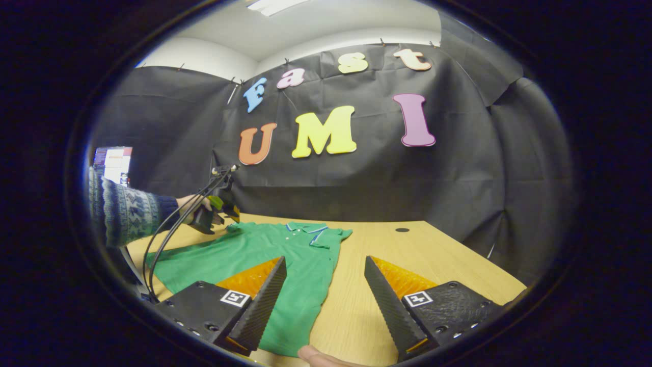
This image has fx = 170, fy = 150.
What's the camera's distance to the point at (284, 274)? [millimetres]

133 millimetres or so.

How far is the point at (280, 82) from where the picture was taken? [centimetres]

94.0 centimetres or so.

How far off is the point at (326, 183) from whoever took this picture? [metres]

I'd estimate 0.771 metres.

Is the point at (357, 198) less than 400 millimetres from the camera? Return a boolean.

false

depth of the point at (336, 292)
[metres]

It's about 0.226 metres away.

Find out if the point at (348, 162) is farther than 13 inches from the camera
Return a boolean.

true

